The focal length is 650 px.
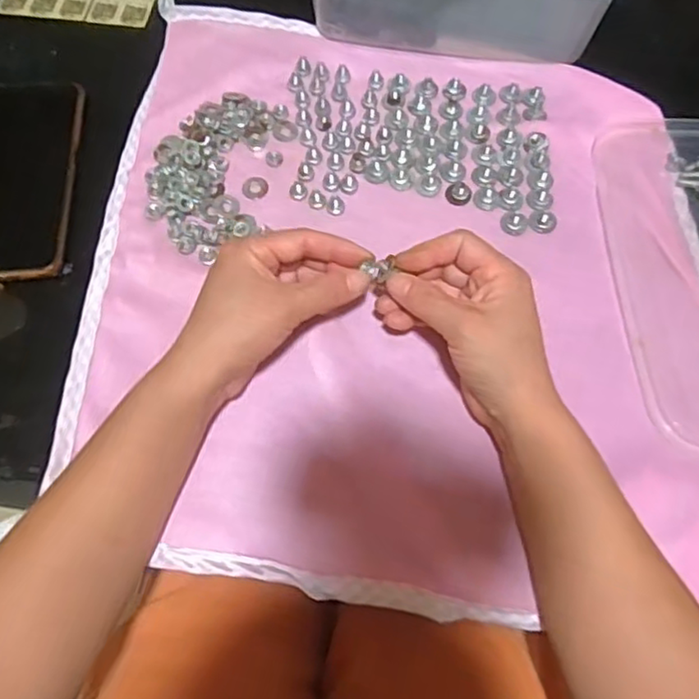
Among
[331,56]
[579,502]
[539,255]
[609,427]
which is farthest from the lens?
[331,56]

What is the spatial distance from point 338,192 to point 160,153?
0.428ft

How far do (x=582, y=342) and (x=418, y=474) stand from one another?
0.137 m

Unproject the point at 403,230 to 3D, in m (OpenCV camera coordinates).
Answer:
(0.037, -0.083, 0.438)

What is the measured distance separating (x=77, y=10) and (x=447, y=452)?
0.459m

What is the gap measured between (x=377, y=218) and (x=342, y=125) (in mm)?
82

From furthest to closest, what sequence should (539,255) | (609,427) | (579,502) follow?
(539,255)
(609,427)
(579,502)

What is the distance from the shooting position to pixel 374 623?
0.419 metres

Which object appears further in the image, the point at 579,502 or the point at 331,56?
the point at 331,56

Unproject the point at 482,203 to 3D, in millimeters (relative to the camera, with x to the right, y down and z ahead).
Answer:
(93, -103, 445)

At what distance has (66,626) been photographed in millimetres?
312

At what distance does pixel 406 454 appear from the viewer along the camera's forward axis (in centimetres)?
37.5

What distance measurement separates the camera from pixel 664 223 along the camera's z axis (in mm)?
437

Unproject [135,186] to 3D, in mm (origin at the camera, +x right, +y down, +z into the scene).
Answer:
(-149, -115, 442)

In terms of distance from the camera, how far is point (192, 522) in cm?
37.0

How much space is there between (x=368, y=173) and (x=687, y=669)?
331mm

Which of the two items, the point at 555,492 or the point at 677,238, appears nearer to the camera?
the point at 555,492

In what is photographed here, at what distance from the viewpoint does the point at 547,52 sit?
0.481 m

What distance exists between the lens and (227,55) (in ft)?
1.581

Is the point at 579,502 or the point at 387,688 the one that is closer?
the point at 579,502

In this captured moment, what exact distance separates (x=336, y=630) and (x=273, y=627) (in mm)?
41

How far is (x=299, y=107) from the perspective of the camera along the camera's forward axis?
0.470 meters

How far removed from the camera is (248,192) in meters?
0.446
